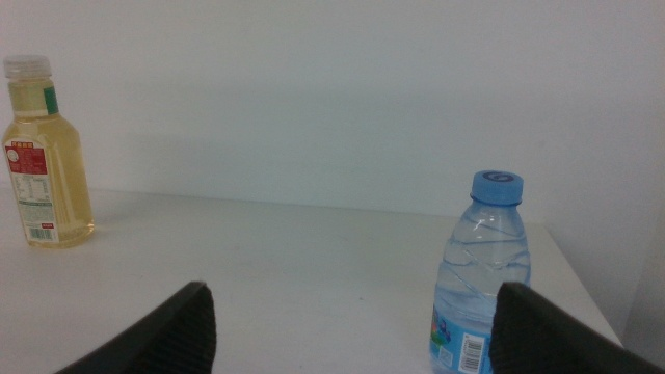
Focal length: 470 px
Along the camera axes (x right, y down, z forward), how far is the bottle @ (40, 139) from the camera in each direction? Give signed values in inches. (-11.9, -1.9, 19.2)
